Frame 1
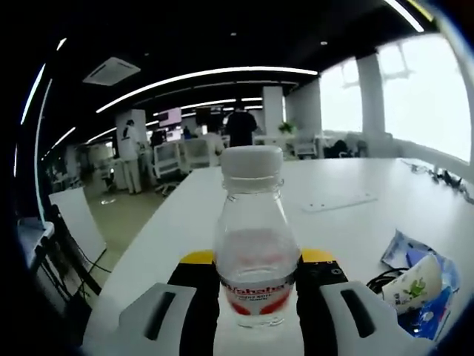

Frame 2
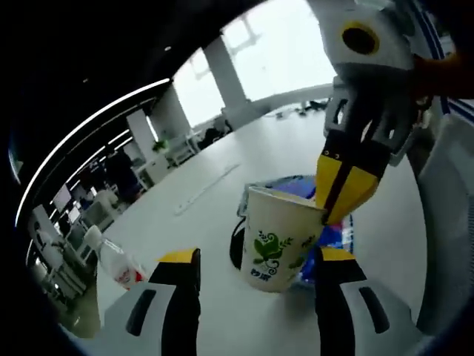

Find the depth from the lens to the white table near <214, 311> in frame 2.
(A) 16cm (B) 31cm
(A) 16cm

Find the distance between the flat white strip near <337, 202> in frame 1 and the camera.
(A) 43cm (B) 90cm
(A) 43cm

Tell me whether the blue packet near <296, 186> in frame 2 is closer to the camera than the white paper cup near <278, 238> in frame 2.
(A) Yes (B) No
(B) No

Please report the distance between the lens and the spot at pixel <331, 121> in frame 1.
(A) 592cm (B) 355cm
(B) 355cm

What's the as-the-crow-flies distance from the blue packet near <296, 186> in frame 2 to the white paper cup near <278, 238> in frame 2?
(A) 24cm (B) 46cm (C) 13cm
(A) 24cm

